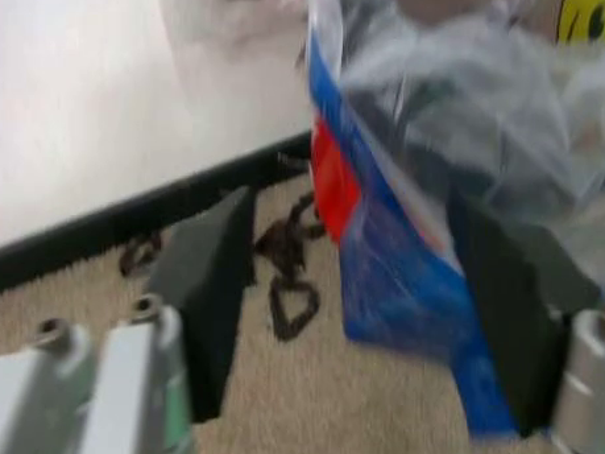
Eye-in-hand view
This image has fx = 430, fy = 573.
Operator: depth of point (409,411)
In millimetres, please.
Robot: 446 mm
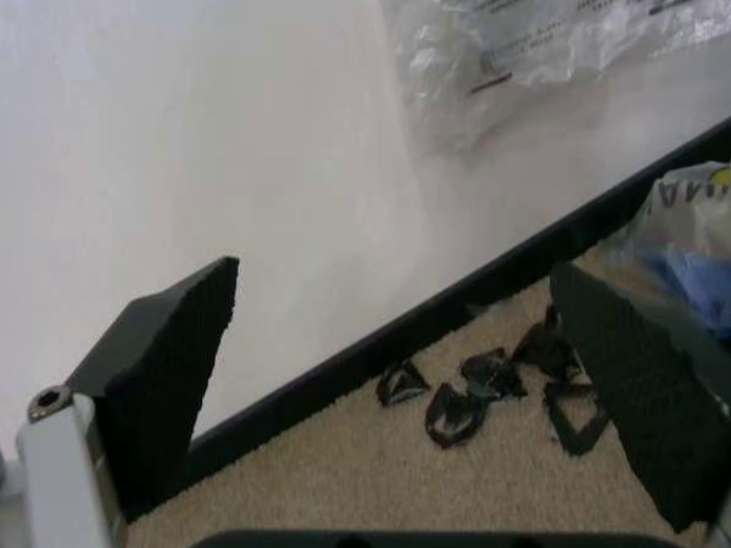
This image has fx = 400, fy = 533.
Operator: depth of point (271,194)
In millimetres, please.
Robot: 418 mm
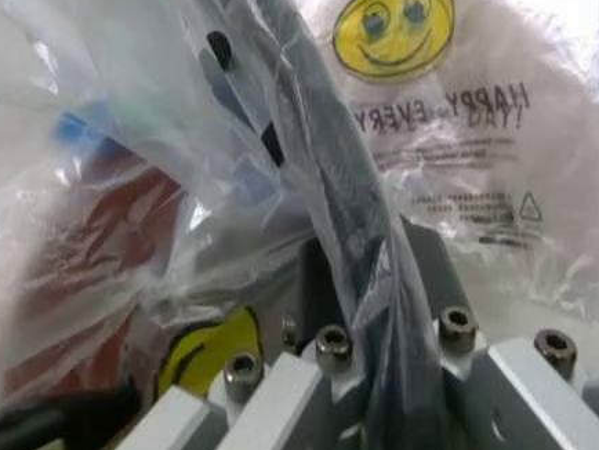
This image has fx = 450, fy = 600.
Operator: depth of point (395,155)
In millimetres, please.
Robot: 395 mm
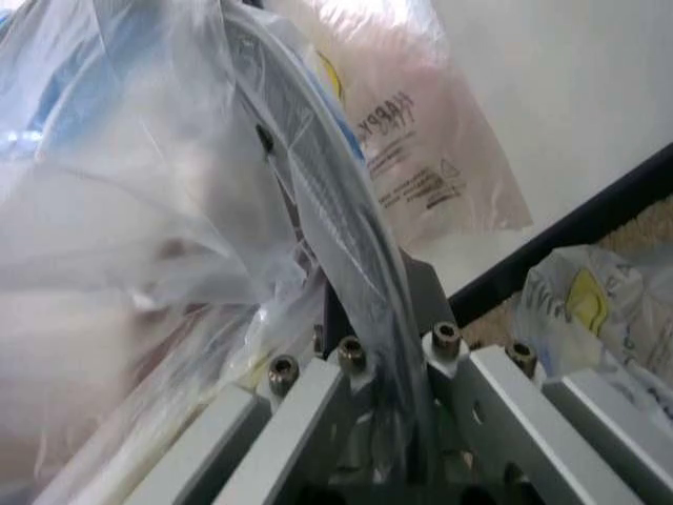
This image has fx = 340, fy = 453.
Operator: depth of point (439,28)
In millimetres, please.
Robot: 243 mm
